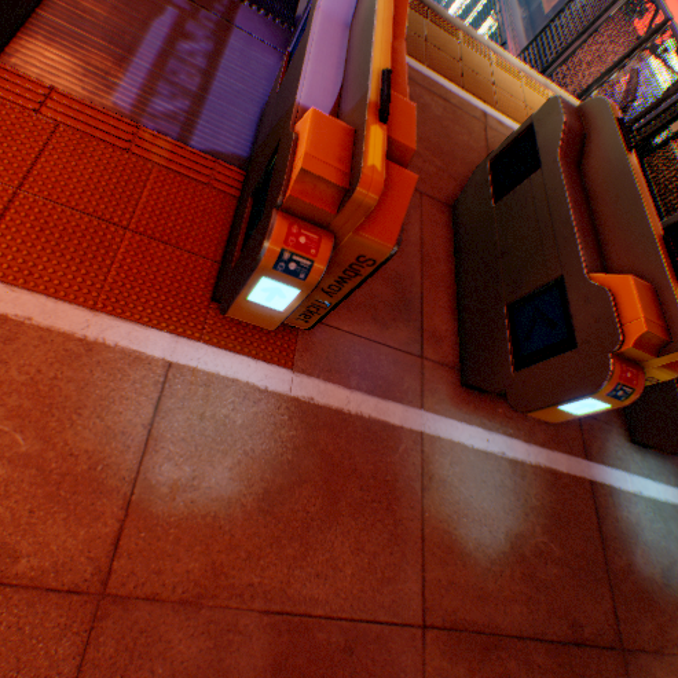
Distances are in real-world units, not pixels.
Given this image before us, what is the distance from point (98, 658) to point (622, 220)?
3.23 meters

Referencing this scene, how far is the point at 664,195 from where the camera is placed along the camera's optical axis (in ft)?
19.3

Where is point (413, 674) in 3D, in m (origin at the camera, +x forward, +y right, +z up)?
(2.16, 0.34, -1.57)

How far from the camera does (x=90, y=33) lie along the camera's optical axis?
8.52 ft

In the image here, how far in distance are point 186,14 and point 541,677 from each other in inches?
188

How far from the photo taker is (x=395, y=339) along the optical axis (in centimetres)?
291

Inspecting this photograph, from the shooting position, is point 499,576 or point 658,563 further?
point 658,563

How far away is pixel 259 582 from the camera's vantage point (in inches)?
77.2

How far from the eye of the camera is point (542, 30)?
8.53 metres

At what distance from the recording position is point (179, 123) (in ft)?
8.83

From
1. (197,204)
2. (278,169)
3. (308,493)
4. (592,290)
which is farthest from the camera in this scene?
(197,204)

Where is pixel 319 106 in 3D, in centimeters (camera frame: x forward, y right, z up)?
(189, -9, 102)

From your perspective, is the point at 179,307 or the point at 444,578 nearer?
the point at 179,307

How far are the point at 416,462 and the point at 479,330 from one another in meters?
1.01

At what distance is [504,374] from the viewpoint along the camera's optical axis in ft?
8.94

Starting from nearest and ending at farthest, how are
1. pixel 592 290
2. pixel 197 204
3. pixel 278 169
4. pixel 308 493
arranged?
pixel 278 169
pixel 308 493
pixel 592 290
pixel 197 204

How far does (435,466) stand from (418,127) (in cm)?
304

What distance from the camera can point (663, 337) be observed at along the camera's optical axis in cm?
215

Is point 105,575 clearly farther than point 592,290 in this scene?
No

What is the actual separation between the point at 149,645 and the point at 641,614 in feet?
10.1

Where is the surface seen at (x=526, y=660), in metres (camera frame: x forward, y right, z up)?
(2.49, 0.99, -1.72)

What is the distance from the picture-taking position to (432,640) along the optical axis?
2.27 metres

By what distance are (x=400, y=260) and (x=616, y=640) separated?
8.95 feet
